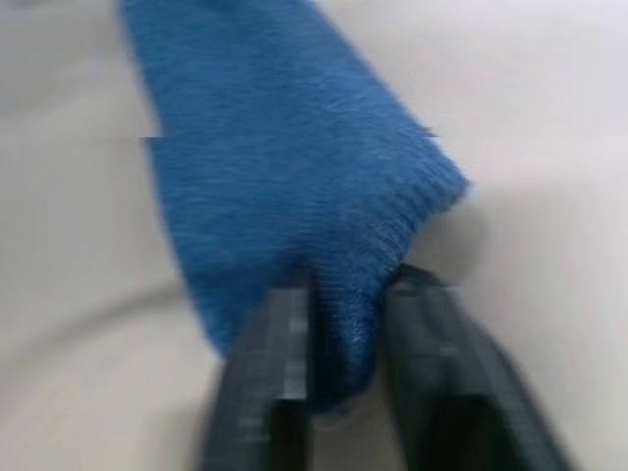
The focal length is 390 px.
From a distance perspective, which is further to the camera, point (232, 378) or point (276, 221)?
point (276, 221)

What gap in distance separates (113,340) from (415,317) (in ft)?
0.241

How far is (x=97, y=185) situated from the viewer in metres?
0.116

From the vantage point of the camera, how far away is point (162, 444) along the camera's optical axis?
84 millimetres

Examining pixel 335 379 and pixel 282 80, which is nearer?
pixel 335 379

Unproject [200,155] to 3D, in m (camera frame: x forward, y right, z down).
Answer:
(0.114, -0.032, -0.023)

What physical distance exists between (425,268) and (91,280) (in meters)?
0.087

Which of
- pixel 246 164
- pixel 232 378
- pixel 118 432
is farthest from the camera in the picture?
pixel 246 164

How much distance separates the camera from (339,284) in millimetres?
85

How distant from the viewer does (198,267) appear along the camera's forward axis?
0.097 m

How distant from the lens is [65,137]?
0.125 m

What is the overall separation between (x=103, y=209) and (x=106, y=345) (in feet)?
0.131

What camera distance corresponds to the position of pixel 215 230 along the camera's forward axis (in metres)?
0.101

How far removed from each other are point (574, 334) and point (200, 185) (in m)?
0.102

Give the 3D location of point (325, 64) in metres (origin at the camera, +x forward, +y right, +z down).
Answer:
(0.127, 0.005, -0.057)

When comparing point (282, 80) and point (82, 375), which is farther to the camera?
point (282, 80)

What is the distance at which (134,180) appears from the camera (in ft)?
0.384

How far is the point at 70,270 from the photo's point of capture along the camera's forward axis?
0.341 ft

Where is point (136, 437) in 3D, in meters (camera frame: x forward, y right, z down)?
(0.085, -0.038, 0.045)

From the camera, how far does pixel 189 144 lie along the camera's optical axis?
0.116 m

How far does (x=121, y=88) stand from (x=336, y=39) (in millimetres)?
78

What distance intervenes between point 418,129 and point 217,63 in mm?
74

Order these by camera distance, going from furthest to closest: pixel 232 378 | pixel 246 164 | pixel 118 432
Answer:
1. pixel 246 164
2. pixel 118 432
3. pixel 232 378
